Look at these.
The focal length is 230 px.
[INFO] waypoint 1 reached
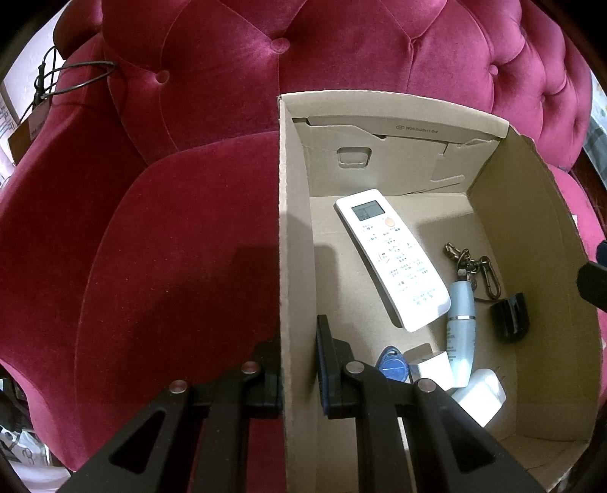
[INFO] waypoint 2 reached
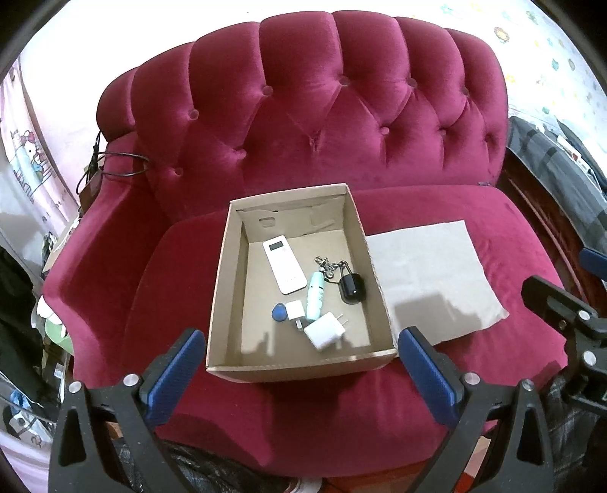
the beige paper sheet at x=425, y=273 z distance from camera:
15.2 inches
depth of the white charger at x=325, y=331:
13.0 inches
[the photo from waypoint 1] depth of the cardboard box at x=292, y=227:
3.8 inches
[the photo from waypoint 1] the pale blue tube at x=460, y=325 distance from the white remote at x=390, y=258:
3.1 inches
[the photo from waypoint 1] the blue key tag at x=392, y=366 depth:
6.0 inches
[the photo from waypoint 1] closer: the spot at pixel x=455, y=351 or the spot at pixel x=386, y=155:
The spot at pixel x=455, y=351
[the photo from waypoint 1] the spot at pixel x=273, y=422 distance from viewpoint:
5.6 inches
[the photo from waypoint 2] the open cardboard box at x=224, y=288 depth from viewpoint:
12.7 inches
